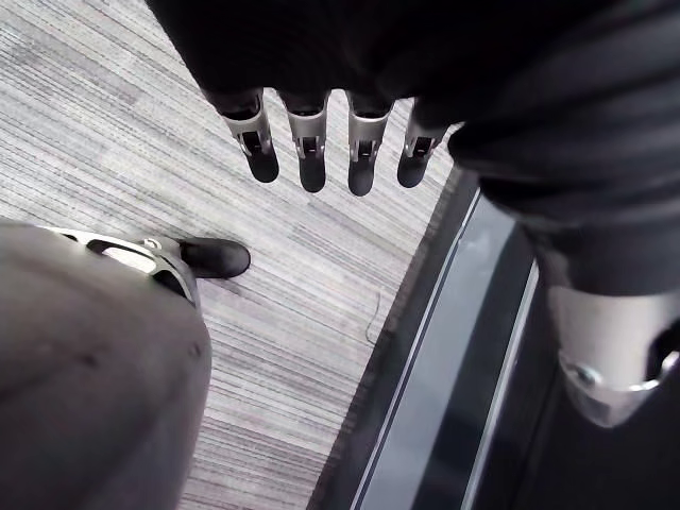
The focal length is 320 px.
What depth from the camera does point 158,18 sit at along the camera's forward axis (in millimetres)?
66

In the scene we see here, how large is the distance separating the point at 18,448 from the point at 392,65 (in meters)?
0.121

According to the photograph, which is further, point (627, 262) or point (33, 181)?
point (33, 181)

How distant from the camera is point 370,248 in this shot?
62.7cm

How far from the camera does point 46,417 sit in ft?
0.277

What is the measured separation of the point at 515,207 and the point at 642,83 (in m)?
0.030

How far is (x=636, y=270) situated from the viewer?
0.219ft

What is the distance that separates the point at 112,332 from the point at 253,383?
461 mm

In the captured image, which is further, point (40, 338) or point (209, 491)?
point (209, 491)

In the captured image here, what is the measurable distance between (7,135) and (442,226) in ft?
2.304

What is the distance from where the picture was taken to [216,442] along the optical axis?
1.748 feet

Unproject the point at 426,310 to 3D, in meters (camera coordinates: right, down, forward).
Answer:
(0.123, 0.073, 0.516)

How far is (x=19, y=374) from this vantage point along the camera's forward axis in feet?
0.282

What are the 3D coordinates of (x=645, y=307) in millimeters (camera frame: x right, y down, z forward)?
(66, 10, 72)

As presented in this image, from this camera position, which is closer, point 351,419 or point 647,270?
point 647,270

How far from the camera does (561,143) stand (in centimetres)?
5.7

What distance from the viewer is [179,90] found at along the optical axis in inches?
20.36

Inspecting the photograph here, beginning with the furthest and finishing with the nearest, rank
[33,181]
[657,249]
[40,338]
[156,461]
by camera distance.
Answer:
[33,181], [156,461], [40,338], [657,249]

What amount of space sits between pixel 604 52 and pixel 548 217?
0.100 feet

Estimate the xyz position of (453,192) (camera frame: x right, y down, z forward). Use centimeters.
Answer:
(21.5, -15.1, 67.3)

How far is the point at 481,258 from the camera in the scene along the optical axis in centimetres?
54.0

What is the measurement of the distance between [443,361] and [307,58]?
20.06 inches

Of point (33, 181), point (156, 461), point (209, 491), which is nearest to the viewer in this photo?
point (156, 461)
